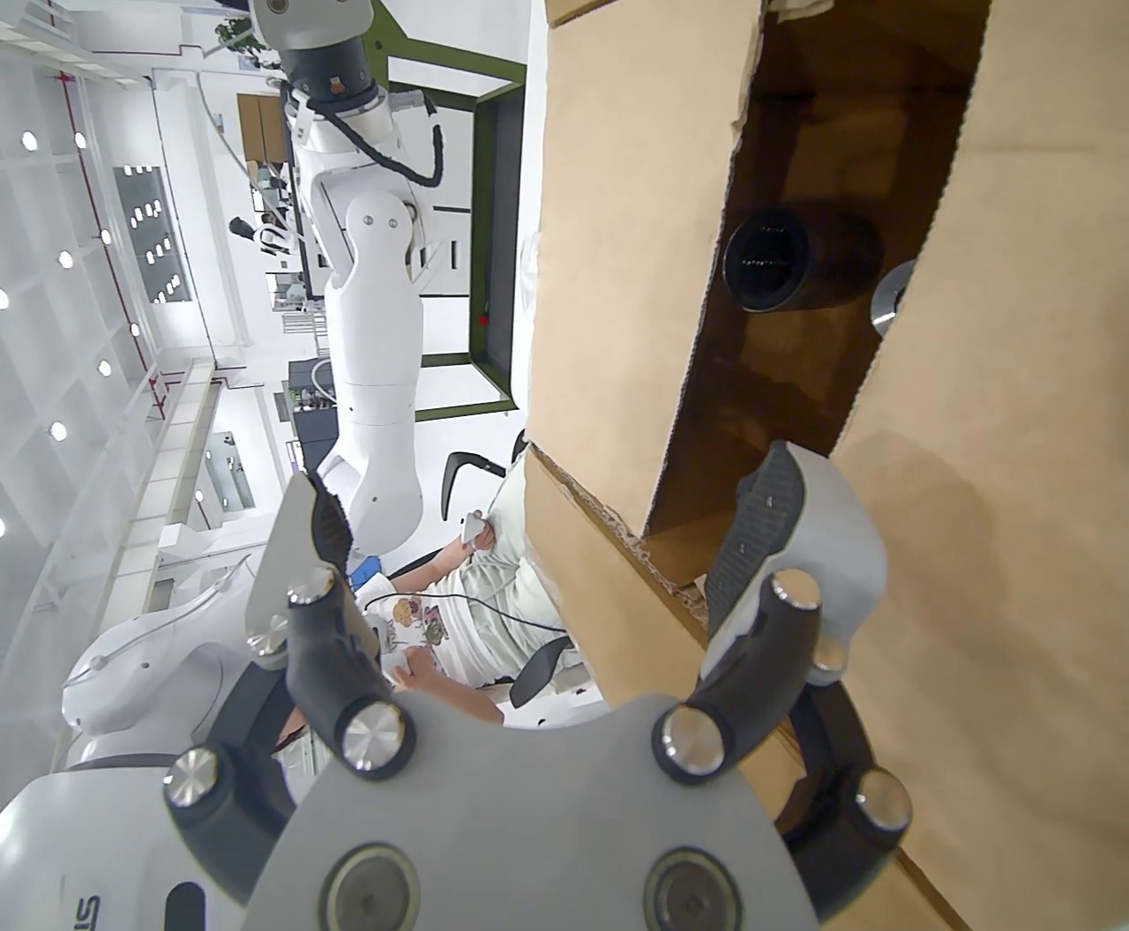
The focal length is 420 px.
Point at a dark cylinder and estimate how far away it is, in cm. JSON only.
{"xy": [798, 260], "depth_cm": 19.2}
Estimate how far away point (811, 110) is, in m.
0.224
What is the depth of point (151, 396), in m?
5.650
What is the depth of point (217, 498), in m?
5.638
